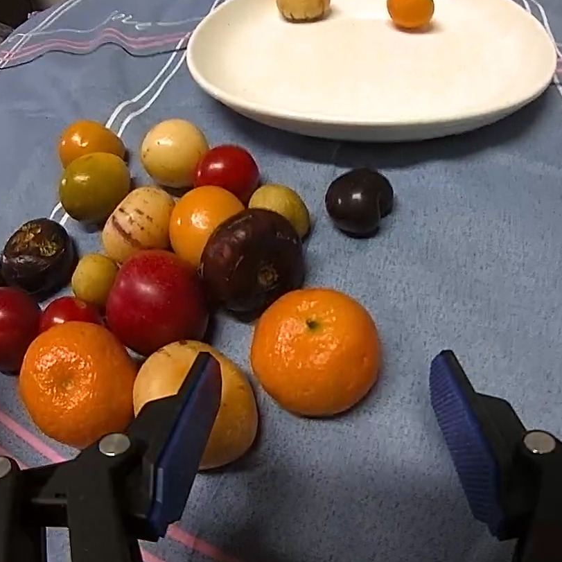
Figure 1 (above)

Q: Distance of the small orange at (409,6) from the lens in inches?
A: Roughly 11.1 inches from the viewpoint.
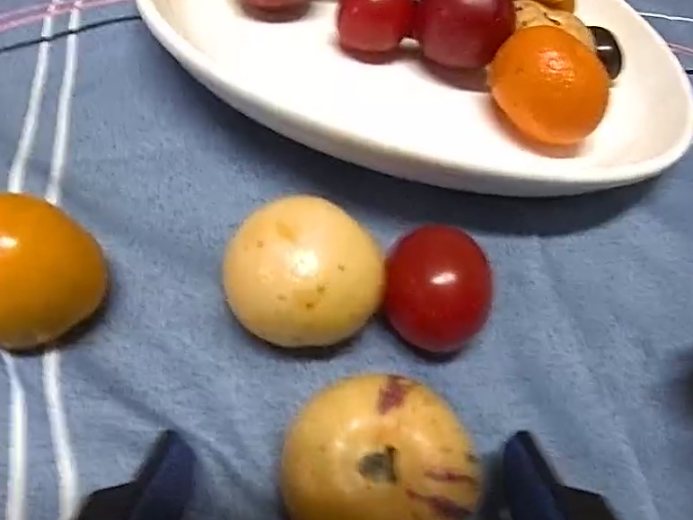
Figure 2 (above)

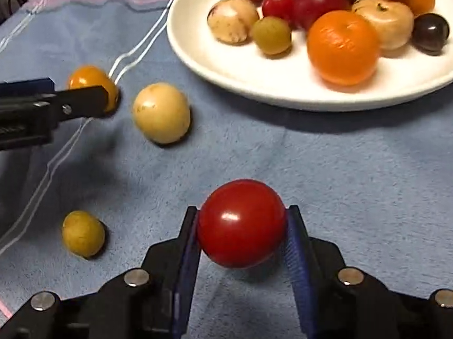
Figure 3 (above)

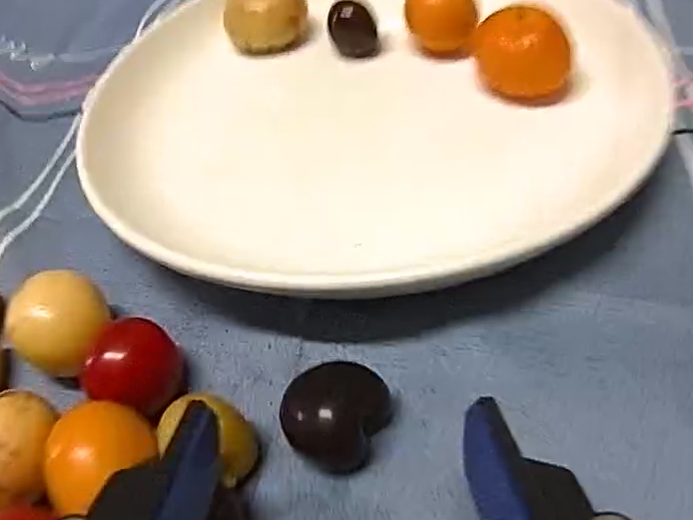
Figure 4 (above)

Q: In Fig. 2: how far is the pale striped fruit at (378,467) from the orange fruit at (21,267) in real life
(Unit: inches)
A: My estimate is 3.4 inches.
